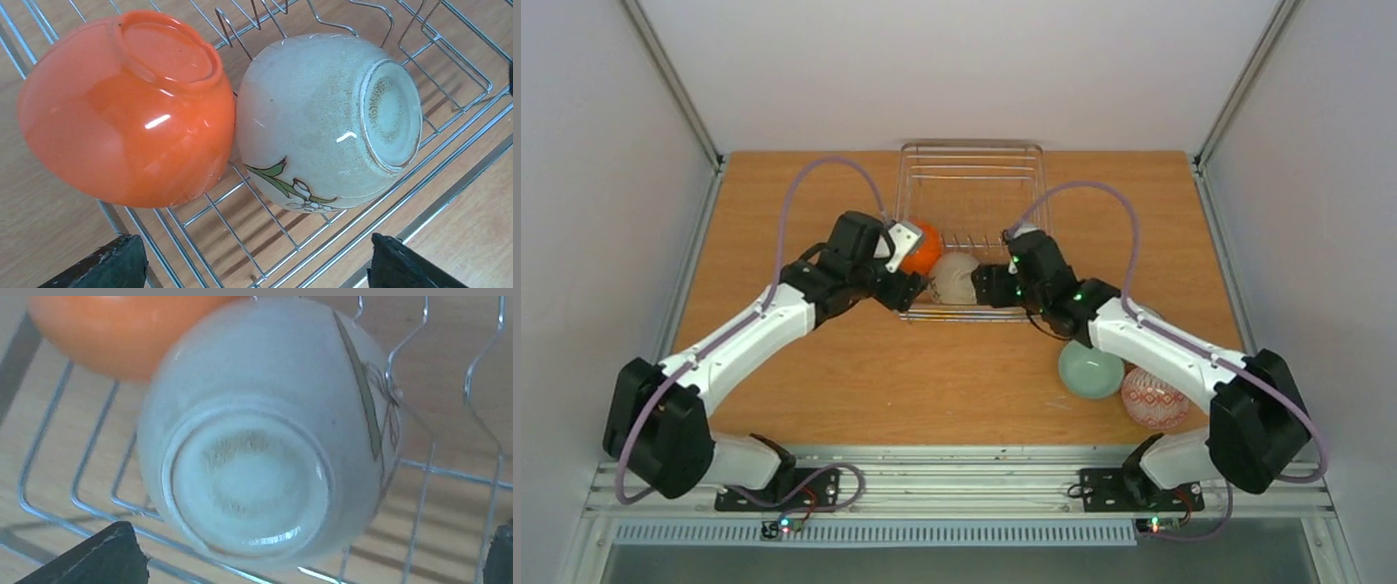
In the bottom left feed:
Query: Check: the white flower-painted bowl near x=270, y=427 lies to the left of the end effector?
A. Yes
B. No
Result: A.
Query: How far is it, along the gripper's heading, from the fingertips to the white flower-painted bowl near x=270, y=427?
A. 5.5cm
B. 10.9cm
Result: A.
